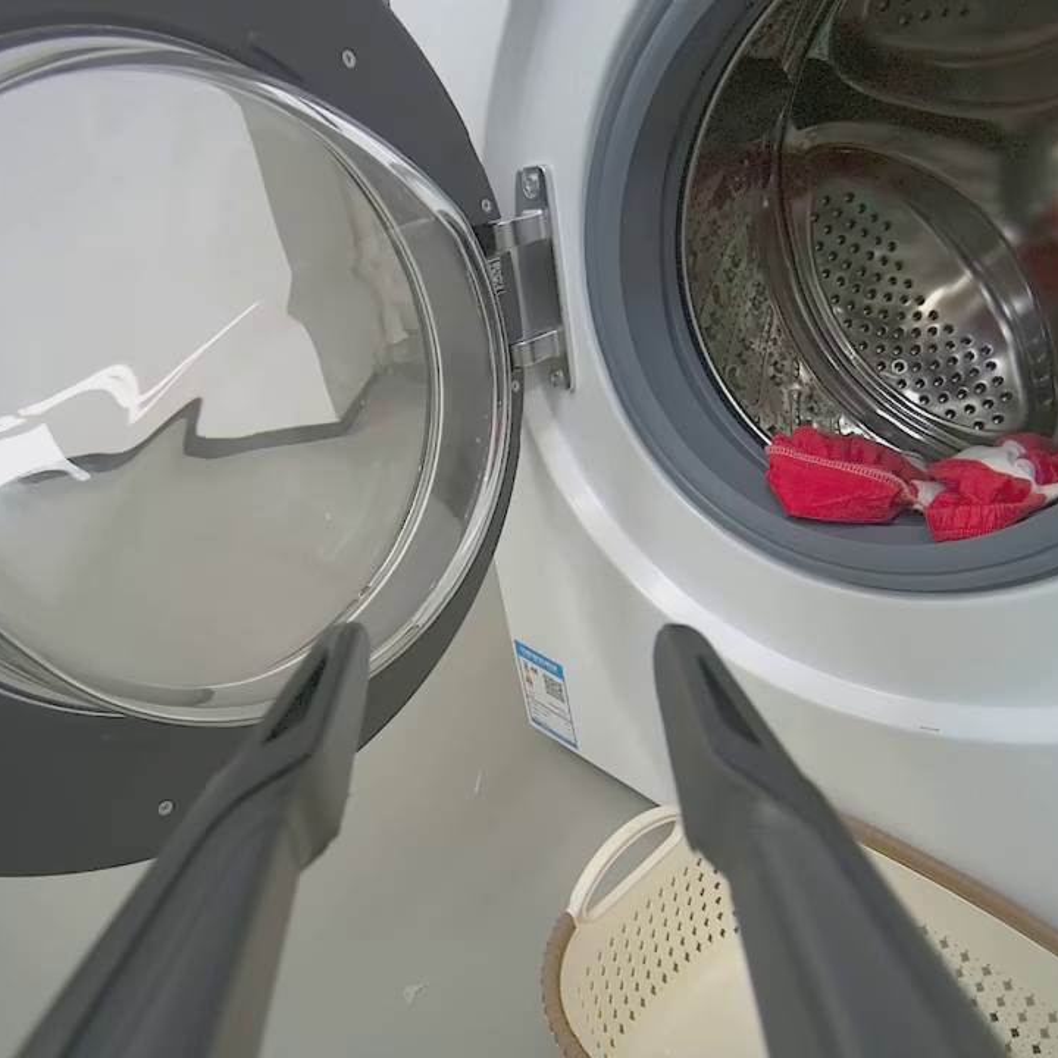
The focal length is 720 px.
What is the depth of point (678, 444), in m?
0.463
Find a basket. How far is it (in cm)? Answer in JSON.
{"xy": [647, 994], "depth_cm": 51.1}
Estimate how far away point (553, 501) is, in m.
0.553
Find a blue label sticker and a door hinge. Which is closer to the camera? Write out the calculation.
Blue label sticker: pixel (542, 678), depth ~ 69.4 cm
Door hinge: pixel (523, 266), depth ~ 46.2 cm
Compare the depths: 46.2 < 69.4
Answer: door hinge
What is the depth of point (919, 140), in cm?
58.6
